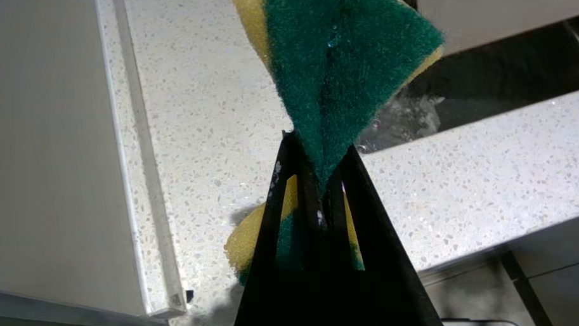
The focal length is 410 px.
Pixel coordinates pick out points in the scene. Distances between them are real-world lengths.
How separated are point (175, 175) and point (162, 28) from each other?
153 mm

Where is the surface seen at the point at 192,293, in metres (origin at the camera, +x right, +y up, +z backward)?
(-0.067, -0.090, -0.285)

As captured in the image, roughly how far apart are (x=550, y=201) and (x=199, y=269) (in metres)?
0.267

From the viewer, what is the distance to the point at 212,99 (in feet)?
1.165

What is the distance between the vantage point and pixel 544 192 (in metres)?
0.319

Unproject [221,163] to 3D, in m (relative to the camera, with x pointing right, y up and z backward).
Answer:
(-0.055, -0.001, -0.329)

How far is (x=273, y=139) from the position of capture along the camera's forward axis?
339mm

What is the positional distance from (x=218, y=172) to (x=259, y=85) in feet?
0.294

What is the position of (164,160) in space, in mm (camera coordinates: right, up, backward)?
(-100, 2, -328)

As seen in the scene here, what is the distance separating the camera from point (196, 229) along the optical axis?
0.999 ft

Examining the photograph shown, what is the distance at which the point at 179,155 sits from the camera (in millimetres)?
330

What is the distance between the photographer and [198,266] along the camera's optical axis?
293 mm

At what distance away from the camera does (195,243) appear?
0.300 metres

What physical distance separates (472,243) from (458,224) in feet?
0.054

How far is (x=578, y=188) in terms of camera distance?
1.046 feet

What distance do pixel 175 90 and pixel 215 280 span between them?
0.549 feet

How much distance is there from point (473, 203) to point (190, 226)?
0.214 m

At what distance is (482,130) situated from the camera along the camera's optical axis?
34.2 centimetres
